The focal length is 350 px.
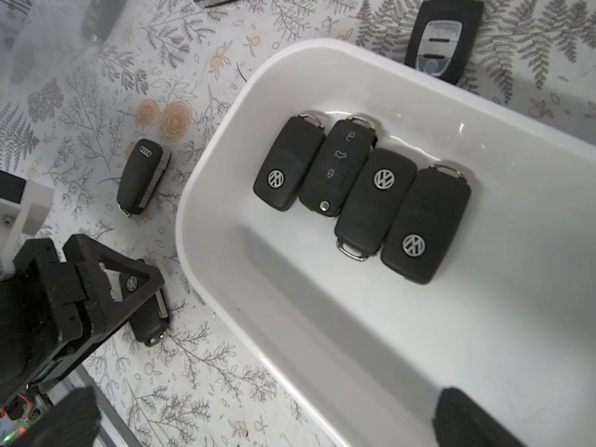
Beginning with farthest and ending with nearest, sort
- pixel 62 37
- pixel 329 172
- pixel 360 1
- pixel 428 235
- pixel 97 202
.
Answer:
pixel 62 37 → pixel 97 202 → pixel 360 1 → pixel 329 172 → pixel 428 235

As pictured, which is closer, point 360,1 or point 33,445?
point 33,445

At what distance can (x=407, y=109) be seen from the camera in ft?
0.702

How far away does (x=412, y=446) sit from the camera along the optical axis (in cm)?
20.4

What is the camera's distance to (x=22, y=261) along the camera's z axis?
20.4cm

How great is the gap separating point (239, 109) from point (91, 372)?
269mm

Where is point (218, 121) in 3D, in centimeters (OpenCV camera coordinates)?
(-7.3, -8.6, 30.8)

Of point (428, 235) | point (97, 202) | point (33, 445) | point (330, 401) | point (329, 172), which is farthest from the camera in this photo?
point (97, 202)

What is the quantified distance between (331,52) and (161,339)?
24.7 cm

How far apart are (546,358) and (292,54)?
0.213 metres

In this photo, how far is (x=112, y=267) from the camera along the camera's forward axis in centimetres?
24.8

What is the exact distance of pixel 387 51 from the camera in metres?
0.262

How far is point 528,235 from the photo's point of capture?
214 millimetres

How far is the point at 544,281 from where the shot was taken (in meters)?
0.209

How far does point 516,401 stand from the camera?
206 mm

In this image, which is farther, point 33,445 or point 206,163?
point 206,163

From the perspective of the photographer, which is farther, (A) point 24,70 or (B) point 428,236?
(A) point 24,70

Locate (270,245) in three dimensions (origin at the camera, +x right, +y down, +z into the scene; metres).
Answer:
(-0.022, 0.015, 0.269)

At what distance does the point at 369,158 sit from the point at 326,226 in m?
0.053

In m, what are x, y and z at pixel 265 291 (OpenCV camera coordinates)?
(-0.025, 0.046, 0.258)

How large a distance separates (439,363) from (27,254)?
10.04 inches

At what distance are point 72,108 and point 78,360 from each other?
0.296m

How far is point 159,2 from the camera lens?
0.359 m
